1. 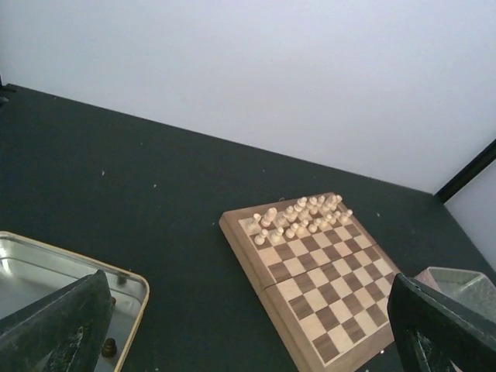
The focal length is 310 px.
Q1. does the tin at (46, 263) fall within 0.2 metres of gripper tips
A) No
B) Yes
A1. A)

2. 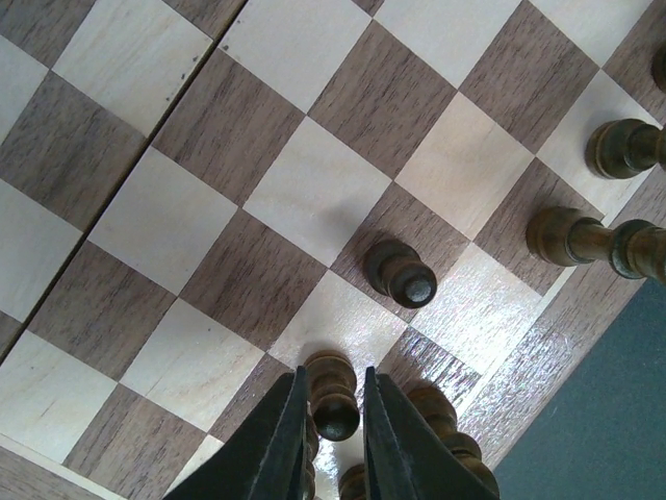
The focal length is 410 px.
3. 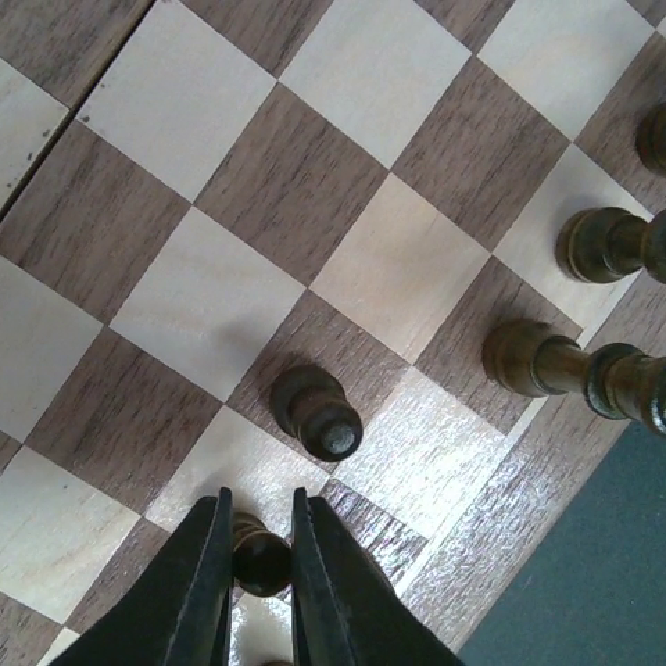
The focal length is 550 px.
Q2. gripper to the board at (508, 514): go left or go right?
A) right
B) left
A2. A)

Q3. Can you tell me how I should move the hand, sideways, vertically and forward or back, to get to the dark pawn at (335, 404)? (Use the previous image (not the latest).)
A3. 0.000 metres to the left, then 0.005 metres down, then 0.001 metres forward.

